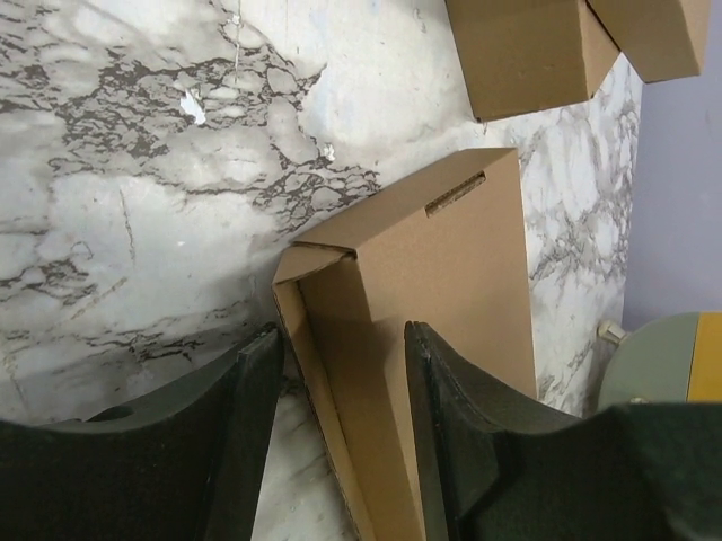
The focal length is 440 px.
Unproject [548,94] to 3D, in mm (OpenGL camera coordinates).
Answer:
(91, 90, -217)

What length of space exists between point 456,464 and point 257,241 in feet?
0.330

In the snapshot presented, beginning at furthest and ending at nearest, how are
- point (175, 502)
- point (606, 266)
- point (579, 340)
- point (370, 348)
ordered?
point (606, 266), point (579, 340), point (370, 348), point (175, 502)

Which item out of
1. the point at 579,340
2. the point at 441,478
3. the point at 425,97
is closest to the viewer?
the point at 441,478

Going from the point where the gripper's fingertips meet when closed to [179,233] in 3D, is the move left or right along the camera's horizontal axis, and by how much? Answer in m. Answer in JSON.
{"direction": "left", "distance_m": 0.046}

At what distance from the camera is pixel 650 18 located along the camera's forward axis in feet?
0.659

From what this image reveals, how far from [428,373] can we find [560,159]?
32.4 centimetres

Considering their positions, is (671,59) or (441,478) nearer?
(441,478)

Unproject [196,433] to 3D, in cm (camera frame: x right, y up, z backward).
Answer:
(-2.7, -2.6, -7.1)

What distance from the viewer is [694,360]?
0.443 meters

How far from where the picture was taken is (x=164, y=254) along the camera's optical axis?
12.5 cm

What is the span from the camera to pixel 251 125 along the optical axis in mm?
142

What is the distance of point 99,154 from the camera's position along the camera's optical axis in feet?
0.360

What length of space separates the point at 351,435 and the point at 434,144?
144mm

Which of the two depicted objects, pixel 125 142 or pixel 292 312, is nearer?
pixel 125 142

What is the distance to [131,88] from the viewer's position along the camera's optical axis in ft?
0.373

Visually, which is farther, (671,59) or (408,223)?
(671,59)

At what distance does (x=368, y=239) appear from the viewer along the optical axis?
142mm

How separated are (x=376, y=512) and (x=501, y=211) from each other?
149 millimetres

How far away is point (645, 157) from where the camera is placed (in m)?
0.623

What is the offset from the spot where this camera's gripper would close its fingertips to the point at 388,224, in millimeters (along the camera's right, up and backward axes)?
(15, 36, -3)

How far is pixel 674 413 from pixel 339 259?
0.113 m

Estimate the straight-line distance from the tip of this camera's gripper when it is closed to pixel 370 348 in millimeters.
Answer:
12

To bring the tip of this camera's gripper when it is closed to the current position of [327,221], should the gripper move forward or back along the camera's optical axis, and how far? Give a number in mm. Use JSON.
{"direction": "forward", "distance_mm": 19}

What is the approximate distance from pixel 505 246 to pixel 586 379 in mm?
366

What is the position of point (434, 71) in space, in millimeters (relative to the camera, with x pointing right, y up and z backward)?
(34, 101, -217)

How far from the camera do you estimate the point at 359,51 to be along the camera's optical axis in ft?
0.575
